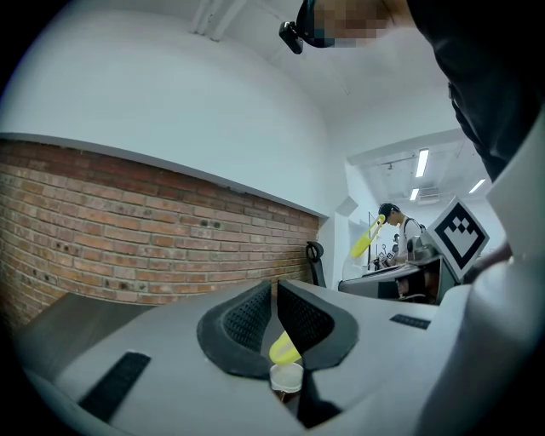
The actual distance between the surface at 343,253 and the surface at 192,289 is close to 1425 mm.
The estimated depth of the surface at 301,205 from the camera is 973 mm.
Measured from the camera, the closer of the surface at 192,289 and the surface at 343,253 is the surface at 192,289.
